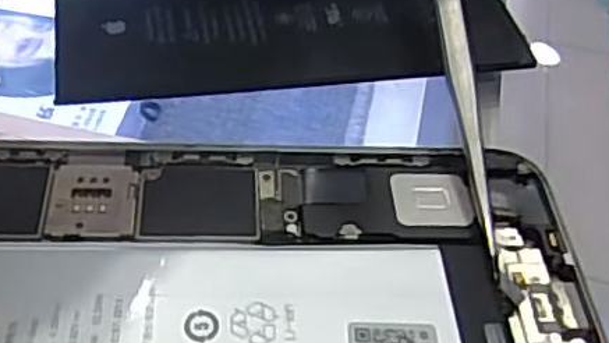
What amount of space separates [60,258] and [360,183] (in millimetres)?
62

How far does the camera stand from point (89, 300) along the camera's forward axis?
14.9cm

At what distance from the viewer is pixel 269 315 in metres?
0.151

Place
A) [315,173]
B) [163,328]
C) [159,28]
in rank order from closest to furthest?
[163,328]
[315,173]
[159,28]

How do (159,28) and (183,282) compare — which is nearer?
(183,282)

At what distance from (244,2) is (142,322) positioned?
9.8 centimetres

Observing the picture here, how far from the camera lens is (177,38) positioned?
201 mm

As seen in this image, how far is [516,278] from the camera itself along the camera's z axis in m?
0.162

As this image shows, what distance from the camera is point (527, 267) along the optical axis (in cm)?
16.4

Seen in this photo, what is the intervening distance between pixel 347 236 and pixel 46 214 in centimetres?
5.9

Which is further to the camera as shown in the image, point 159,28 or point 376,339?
point 159,28

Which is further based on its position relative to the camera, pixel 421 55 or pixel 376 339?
pixel 421 55

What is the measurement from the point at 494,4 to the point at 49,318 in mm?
140

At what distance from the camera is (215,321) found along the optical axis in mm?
148

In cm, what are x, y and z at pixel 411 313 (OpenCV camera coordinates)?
(2.0, 2.6, 15.5)

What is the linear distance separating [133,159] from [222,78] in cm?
3.4

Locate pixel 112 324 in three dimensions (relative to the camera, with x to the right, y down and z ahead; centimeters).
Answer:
(-3.4, 2.7, 14.6)

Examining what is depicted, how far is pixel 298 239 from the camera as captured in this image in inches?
6.42

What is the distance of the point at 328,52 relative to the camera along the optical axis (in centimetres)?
20.4

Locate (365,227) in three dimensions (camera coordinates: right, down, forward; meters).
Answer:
(0.012, 0.011, 0.166)

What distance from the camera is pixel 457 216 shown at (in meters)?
0.171

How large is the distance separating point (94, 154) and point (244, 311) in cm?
4.8

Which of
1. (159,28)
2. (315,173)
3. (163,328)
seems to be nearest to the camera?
(163,328)
